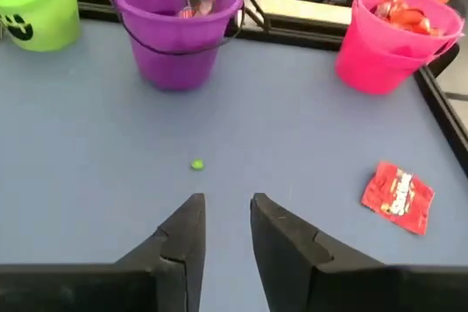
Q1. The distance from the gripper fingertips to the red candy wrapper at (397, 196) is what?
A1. 0.333 m

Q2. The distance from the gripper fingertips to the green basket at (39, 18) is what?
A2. 0.442 m

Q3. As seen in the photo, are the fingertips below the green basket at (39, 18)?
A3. yes

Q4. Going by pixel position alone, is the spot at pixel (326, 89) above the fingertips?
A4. yes

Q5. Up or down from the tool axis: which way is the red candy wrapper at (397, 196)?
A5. down

